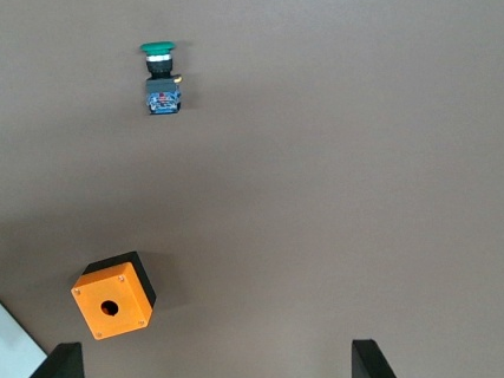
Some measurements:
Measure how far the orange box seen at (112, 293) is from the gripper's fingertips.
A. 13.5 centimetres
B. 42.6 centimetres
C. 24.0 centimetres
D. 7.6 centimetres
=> B
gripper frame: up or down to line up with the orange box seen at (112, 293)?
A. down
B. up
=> A
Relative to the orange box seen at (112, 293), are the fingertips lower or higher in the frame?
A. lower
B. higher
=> A
